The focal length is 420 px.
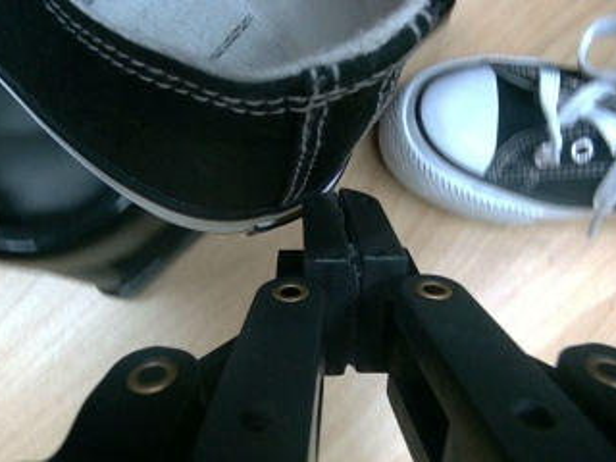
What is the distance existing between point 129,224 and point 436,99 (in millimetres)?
152

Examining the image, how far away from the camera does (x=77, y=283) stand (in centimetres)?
22.3

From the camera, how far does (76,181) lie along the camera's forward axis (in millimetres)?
129

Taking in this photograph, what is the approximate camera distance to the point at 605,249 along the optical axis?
235mm

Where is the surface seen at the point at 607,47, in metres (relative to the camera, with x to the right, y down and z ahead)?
(0.192, -0.118, 0.267)

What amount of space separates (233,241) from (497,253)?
0.147m

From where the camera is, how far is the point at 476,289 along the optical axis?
22.9 centimetres

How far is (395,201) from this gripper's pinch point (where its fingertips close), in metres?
0.135

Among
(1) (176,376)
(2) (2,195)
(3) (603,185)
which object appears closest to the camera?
(1) (176,376)

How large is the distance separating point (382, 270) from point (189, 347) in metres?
0.161

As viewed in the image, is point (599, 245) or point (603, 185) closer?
point (603, 185)

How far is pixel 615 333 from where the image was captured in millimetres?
225

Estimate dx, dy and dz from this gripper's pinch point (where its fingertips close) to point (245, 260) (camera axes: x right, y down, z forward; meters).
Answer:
(-0.044, 0.014, 0.117)

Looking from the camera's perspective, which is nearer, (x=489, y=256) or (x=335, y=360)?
(x=335, y=360)

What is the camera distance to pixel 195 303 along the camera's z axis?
22.3 centimetres

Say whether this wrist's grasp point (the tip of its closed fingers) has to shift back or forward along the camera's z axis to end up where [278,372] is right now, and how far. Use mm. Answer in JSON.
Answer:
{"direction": "back", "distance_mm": 53}

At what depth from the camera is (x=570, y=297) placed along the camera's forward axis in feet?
0.750

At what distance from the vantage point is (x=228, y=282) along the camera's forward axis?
226 mm

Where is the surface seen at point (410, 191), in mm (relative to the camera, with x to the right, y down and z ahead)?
(59, -23, 240)

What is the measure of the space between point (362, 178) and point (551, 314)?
12.7cm

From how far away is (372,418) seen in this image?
0.213 meters

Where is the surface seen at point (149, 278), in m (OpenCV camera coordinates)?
(-0.084, 0.025, 0.221)

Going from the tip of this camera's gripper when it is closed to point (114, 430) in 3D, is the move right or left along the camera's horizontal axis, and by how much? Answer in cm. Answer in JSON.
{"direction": "left", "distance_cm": 3.3}

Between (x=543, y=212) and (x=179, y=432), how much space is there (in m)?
0.209

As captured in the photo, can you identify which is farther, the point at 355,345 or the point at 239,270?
the point at 239,270

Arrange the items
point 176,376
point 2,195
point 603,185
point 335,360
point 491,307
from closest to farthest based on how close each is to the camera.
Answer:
point 176,376
point 335,360
point 2,195
point 603,185
point 491,307
